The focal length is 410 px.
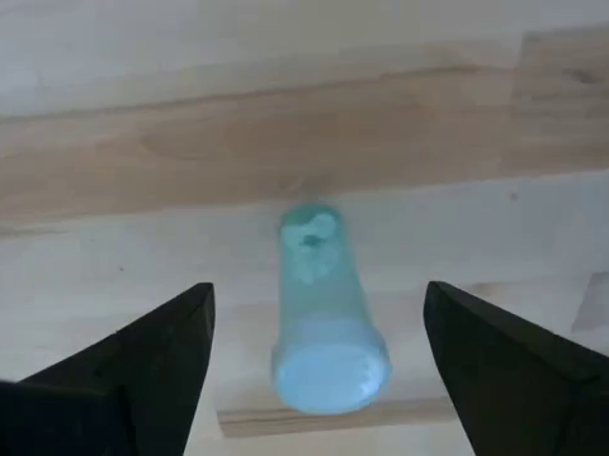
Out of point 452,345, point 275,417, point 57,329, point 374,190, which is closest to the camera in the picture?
point 452,345

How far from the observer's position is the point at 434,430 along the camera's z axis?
21.9cm

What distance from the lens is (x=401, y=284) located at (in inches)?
6.48

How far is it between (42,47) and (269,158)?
7.0cm

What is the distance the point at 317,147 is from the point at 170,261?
0.224ft

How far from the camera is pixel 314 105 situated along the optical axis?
0.405ft

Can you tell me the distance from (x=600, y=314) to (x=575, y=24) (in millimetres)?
124

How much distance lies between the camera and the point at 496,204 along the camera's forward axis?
0.147 meters

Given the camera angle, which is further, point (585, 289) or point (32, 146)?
point (585, 289)

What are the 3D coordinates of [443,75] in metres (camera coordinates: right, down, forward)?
(0.040, -0.045, 0.122)

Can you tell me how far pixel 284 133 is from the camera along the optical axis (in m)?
0.127

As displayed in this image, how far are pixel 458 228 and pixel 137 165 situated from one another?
0.113 meters

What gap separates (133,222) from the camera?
14.0 cm

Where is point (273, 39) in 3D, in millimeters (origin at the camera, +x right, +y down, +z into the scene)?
(-9, -52, 113)

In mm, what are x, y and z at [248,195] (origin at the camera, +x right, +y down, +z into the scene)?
(-19, -11, 138)

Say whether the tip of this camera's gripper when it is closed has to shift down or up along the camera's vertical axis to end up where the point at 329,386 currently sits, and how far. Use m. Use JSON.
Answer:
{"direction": "down", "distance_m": 0.017}

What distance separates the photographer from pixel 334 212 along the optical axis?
0.142 metres

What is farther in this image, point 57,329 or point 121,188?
point 57,329

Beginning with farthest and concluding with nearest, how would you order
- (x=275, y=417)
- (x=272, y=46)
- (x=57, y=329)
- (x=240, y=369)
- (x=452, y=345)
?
1. (x=275, y=417)
2. (x=240, y=369)
3. (x=57, y=329)
4. (x=272, y=46)
5. (x=452, y=345)

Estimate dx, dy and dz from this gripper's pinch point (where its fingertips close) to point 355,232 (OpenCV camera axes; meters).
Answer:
(0.013, -0.017, 0.039)

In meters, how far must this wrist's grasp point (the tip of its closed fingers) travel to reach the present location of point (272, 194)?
0.045

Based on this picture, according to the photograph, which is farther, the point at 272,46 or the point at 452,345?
the point at 272,46

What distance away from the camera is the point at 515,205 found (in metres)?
0.148

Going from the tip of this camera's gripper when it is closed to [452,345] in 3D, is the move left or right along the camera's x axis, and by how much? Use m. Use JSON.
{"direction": "right", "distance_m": 0.027}

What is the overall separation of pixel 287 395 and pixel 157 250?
7.8 centimetres

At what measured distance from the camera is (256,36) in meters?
0.112

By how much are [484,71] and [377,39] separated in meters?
0.033
